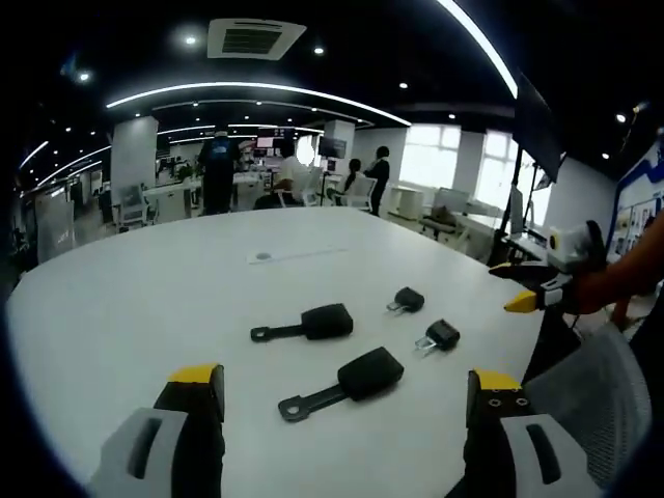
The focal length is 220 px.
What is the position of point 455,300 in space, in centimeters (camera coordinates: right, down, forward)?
(26.0, 7.1, 45.3)

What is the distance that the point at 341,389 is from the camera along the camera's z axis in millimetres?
234

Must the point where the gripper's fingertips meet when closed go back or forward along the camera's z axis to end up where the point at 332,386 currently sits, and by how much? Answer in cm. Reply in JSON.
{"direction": "forward", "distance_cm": 12.3}

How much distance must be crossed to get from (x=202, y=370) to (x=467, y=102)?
15.919 feet

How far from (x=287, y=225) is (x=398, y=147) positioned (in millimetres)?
5488

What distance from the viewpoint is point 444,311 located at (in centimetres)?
40.8

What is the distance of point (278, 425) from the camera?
0.182 metres

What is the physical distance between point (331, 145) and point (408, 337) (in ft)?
15.504

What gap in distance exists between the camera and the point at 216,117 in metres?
4.054

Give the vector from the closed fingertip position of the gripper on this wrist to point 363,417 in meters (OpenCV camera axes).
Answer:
(0.021, 0.106, 0.089)

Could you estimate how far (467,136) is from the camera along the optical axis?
143.03 inches

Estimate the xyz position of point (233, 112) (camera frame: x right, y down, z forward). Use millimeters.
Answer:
(-2743, -3988, 4088)

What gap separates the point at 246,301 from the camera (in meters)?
0.367

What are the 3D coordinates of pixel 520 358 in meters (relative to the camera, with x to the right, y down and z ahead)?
(0.328, 0.164, 0.283)

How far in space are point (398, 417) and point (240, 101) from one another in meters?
5.799

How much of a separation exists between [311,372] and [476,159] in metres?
5.082

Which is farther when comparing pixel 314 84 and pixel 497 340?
pixel 314 84

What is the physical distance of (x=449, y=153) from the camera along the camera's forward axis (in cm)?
407.3

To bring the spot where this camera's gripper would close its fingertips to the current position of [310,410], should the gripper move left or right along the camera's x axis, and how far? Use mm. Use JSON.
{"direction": "left", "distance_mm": 37}

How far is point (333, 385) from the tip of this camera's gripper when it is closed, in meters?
0.151

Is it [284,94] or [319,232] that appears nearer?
[319,232]

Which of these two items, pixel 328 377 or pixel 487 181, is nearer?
pixel 328 377

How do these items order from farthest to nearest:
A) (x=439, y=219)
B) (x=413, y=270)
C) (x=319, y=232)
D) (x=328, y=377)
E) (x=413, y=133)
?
(x=413, y=133), (x=439, y=219), (x=319, y=232), (x=413, y=270), (x=328, y=377)

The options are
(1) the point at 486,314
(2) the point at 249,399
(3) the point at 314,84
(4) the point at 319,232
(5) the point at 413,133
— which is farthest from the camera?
(5) the point at 413,133

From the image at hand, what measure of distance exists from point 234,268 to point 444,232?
8.260 feet

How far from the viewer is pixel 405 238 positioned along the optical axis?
83.8 centimetres

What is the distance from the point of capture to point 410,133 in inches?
185.82
